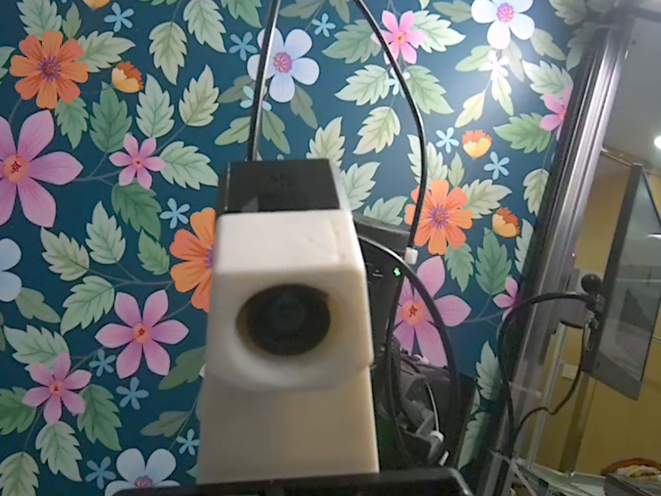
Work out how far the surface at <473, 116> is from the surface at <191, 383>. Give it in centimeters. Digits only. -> 46.7
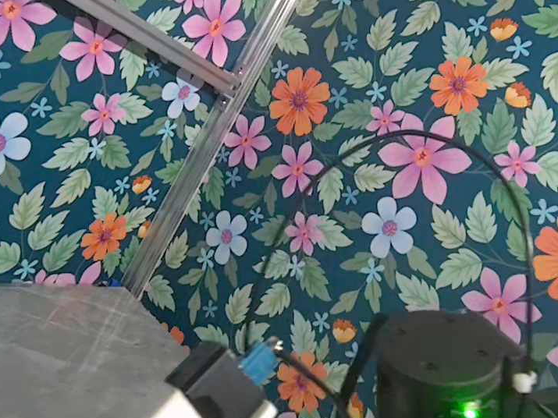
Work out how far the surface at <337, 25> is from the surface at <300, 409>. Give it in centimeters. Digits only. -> 60.7
